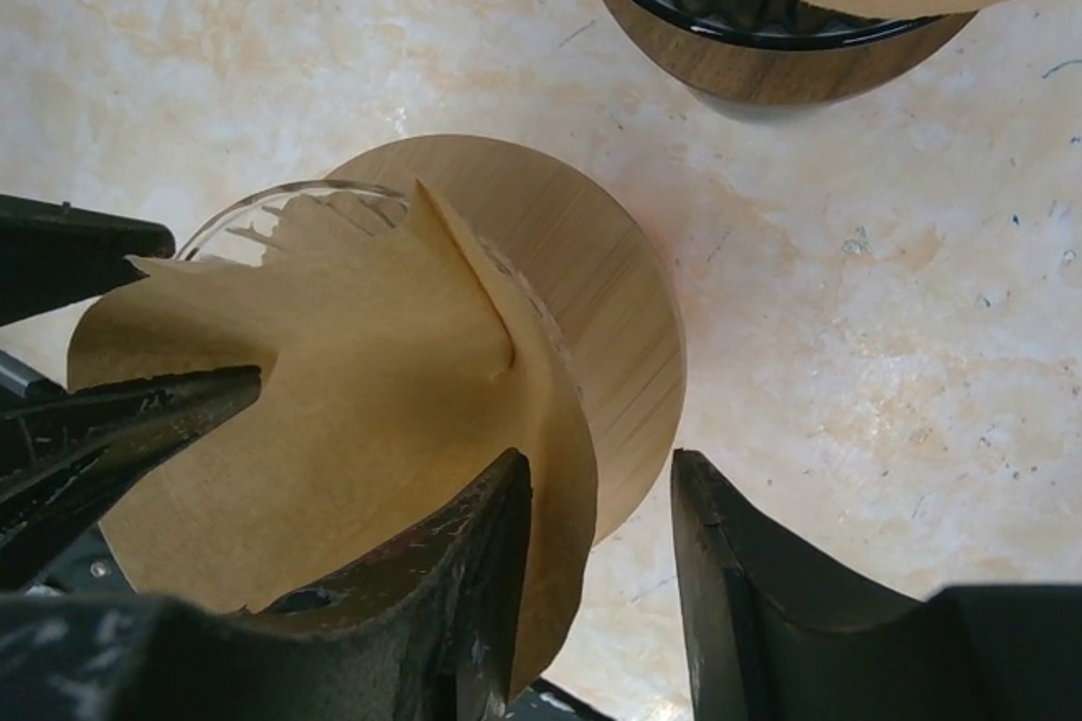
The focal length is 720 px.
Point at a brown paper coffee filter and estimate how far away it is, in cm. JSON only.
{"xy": [391, 325], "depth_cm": 14.7}
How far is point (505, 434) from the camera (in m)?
0.166
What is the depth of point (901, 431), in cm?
31.2
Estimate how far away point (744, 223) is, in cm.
30.4
